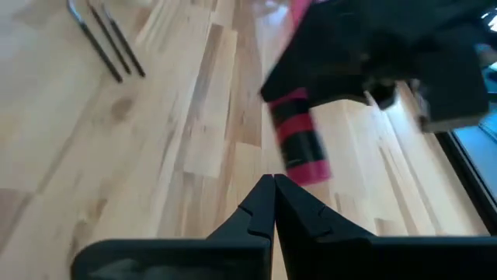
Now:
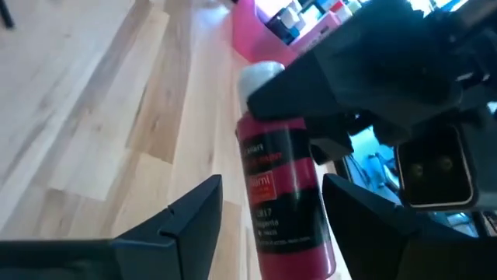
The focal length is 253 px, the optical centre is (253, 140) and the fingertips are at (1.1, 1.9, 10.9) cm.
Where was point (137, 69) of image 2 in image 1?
[221, 81]
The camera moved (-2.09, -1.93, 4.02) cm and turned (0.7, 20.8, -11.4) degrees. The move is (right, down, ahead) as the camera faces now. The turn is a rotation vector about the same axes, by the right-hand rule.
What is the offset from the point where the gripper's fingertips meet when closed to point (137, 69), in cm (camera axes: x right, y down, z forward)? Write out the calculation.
In image 1: (221, 81)
Lens distortion: small
With the camera's turn undone = (221, 81) rotated by (-0.7, -20.8, 11.4) degrees = (134, 62)
Disparity in y = 62 - 69 = -7 px, too small to triangulate
Depth by eye ≈ 25.8 cm
Right of the camera ≈ -12.0 cm
Down from the camera ≈ -7.2 cm
From the fingertips = (right, down, depth) - fingertips = (-12.0, -7.2, 25.8) - (1.1, 1.9, 10.9) = (-13.1, -9.1, 14.9) cm
Between the fingers? no
